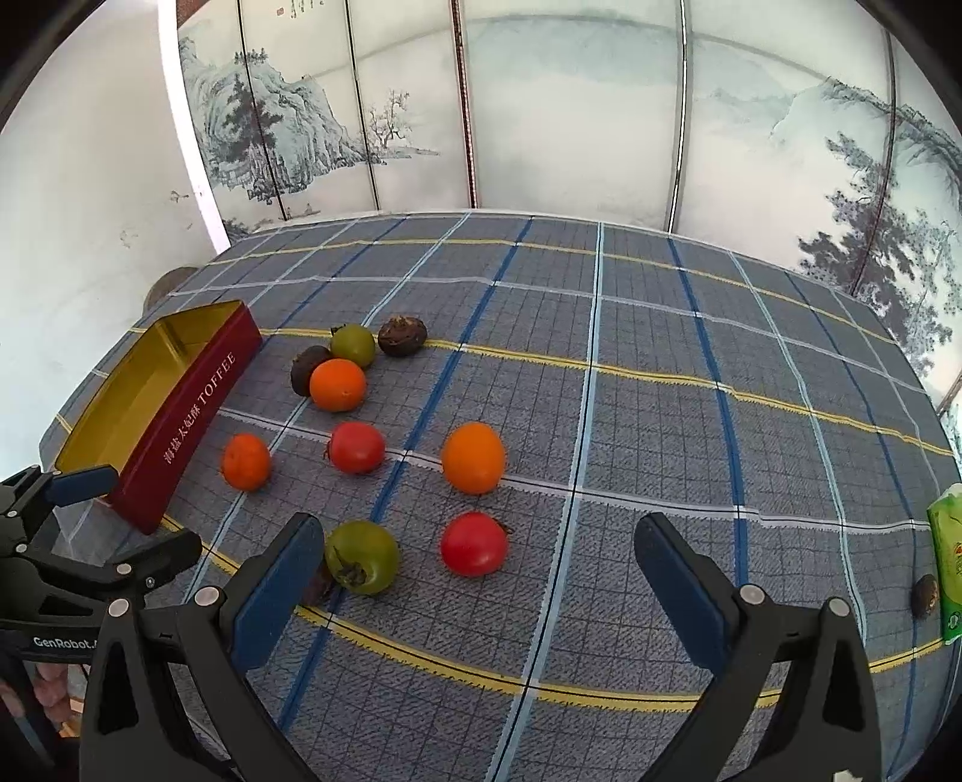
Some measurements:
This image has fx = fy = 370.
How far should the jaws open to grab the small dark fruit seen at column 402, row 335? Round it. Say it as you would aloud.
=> Four centimetres.
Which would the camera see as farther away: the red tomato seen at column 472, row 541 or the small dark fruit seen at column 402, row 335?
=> The small dark fruit.
